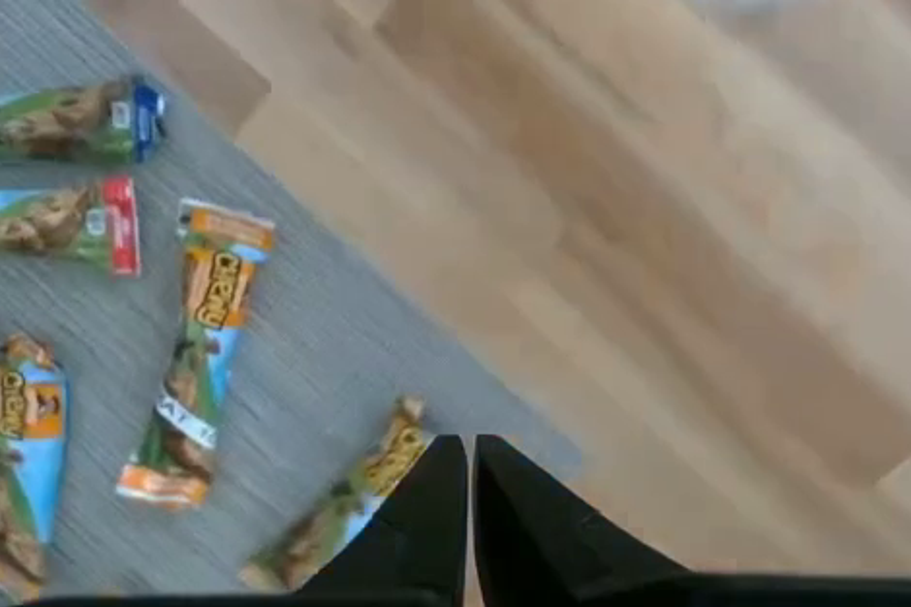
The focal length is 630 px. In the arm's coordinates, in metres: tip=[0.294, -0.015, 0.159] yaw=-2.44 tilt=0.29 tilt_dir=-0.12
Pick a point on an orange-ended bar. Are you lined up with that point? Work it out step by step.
Orange-ended bar: pixel (340, 509)
Going straight down, the gripper lands at: (506, 337)
Gap right in the image ≈ -0.072 m
Gap up in the image ≈ -0.078 m
Image right, in the arm's axes = (cos(yaw), sin(yaw)) = (cos(-2.44), sin(-2.44)) = (-0.764, -0.645)
Image up, in the arm's axes = (-sin(yaw), cos(yaw)) = (0.645, -0.764)
Move = gap right × image right + gap up × image up = -0.072 × (-0.764, -0.645) + (-0.078) × (0.645, -0.764) = (0.005, 0.106) m
Goal = tip + move = (0.294, -0.015) + (0.005, 0.106) = (0.299, 0.091) m
Length of the move = √(0.005² + 0.106²) = 0.106 m
Lined up (within 0.02 m)? 0.106 ≥ 0.02, so no
